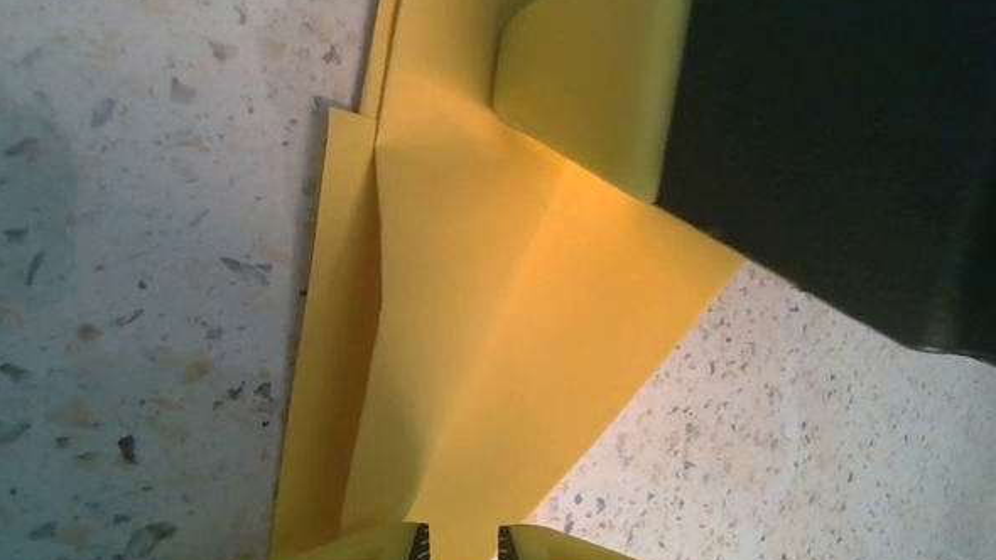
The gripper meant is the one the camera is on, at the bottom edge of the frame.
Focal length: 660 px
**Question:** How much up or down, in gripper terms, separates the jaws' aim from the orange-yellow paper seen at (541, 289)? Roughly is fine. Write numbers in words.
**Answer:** Up by two centimetres.

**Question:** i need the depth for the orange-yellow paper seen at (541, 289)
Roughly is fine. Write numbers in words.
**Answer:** Twelve centimetres.

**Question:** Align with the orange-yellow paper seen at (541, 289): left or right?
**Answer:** Right.

